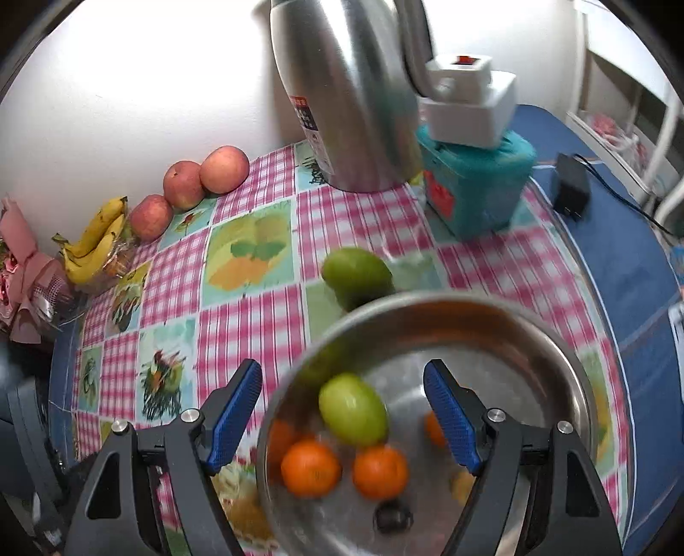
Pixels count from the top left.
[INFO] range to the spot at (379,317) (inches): 7
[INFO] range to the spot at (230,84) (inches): 10
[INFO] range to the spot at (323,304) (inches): 9
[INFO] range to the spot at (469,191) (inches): 6
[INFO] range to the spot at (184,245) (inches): 12
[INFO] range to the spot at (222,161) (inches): 12
